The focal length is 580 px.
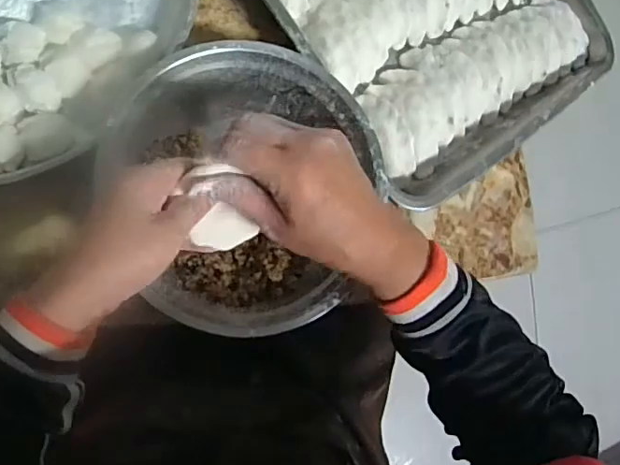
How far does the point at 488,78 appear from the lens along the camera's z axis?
55.0 cm

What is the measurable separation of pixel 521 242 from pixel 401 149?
0.177 metres

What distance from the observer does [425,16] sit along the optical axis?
54.7 cm

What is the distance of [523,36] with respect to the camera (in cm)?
58.0

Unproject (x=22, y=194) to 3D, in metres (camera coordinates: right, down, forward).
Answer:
(-0.240, -0.030, 0.440)

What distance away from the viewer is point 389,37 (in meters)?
0.527

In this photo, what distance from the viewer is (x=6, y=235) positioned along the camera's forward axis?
43.1cm

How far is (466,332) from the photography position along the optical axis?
1.247 feet

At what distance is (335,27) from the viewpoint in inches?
19.76

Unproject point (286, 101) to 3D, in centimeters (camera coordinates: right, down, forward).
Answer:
(-1.8, -11.2, 48.7)

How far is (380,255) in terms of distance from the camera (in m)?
0.367

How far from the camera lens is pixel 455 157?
1.796ft

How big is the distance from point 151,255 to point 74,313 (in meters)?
0.058

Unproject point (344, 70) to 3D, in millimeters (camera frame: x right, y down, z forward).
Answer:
(35, -141, 502)
